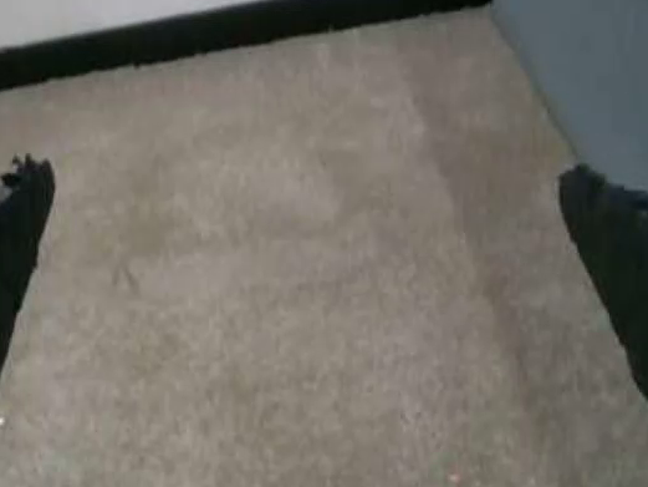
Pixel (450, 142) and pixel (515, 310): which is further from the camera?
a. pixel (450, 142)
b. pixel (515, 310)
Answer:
a
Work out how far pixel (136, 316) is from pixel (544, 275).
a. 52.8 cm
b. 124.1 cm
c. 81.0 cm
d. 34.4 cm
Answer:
d
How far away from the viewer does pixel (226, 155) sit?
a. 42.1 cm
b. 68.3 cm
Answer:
b
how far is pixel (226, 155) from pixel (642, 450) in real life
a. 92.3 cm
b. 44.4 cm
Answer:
b
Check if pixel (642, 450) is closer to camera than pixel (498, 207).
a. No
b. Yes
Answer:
b
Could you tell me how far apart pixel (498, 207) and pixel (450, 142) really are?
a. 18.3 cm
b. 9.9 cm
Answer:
b
